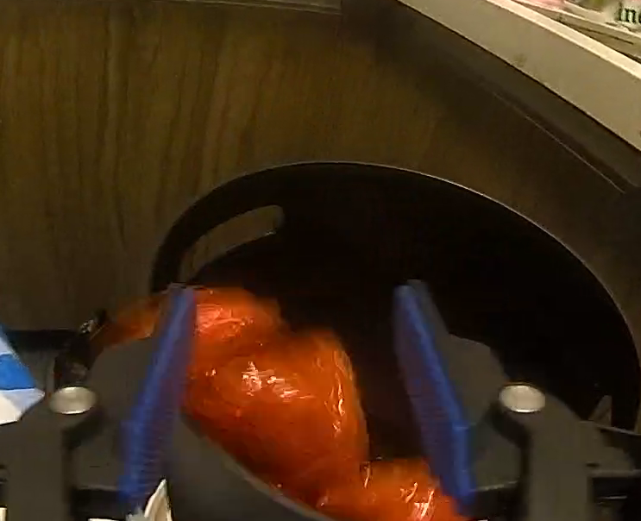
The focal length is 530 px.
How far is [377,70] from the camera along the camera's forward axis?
747 millimetres

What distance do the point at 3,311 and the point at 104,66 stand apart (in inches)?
19.35

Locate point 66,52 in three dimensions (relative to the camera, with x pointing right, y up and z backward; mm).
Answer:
(-331, 261, -598)

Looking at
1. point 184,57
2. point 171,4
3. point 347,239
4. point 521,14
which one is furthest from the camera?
point 184,57

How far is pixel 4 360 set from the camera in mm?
246

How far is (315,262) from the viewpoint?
13.29 inches

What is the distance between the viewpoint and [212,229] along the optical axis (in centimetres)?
26.7

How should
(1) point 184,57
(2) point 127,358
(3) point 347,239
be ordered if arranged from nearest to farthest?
(2) point 127,358, (3) point 347,239, (1) point 184,57

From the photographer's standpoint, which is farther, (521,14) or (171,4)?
(171,4)

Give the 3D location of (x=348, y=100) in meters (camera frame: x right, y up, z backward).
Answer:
(0.045, 0.243, -0.788)

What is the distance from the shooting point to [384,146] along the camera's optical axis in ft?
2.46

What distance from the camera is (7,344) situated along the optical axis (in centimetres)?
25.9

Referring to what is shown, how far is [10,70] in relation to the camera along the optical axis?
58.4 cm

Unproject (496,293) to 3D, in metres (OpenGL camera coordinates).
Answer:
(0.110, -0.023, -0.324)

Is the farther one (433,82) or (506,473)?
(433,82)

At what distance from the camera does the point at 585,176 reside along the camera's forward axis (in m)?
0.42

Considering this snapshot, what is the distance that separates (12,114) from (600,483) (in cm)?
75.4

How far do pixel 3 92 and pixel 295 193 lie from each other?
53.5 centimetres

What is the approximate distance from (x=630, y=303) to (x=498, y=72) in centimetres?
27.5

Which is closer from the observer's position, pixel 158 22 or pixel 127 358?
pixel 127 358

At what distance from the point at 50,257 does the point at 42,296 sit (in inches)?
3.60

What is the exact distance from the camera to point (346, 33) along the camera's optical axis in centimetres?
71.5

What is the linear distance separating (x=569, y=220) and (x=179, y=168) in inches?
21.74
